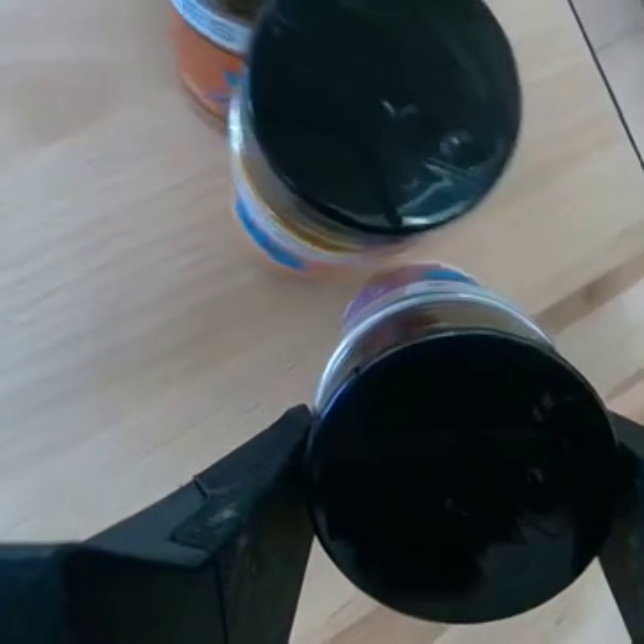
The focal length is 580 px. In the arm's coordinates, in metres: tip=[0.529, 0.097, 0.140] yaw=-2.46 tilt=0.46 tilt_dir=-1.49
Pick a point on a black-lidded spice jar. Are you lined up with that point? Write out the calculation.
Black-lidded spice jar: at (457, 467)
Spot straight below the gripper: (440, 427)
Gap right in the picture ≈ -0.006 m (measured in the arm's xy plane; from this camera angle, the point appears right of the landing spot)
Gap up in the picture ≈ -0.001 m
Picture right, in the arm's axes = (cos(yaw), sin(yaw)) = (cos(-2.46), sin(-2.46)) = (-0.777, -0.630)
Picture up, in the arm's axes = (-sin(yaw), cos(yaw)) = (0.630, -0.777)
Move = gap right × picture right + gap up × picture up = -0.006 × (-0.777, -0.630) + (-0.001) × (0.630, -0.777) = (0.004, 0.005) m
Goal = tip + move = (0.529, 0.097) + (0.004, 0.005) = (0.533, 0.102) m
Length of the move = √(0.004² + 0.005²) = 0.006 m
Lined up (within 0.02 m)? 0.006 < 0.02, so yes
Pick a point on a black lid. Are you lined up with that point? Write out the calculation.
Black lid: at (374, 117)
Spot straight below the gripper: (440, 427)
Gap right in the picture ≈ -0.017 m
Gap up in the picture ≈ 0.052 m
Picture right, in the arm's axes = (cos(yaw), sin(yaw)) = (cos(-2.46), sin(-2.46)) = (-0.777, -0.630)
Picture up, in the arm's axes = (-sin(yaw), cos(yaw)) = (0.630, -0.777)
Move = gap right × picture right + gap up × picture up = -0.017 × (-0.777, -0.630) + 0.052 × (0.630, -0.777) = (0.046, -0.030) m
Goal = tip + move = (0.529, 0.097) + (0.046, -0.030) = (0.575, 0.067) m
Length of the move = √(0.046² + (-0.030)²) = 0.055 m
Lined up (within 0.02 m)? 0.055 ≥ 0.02, so no
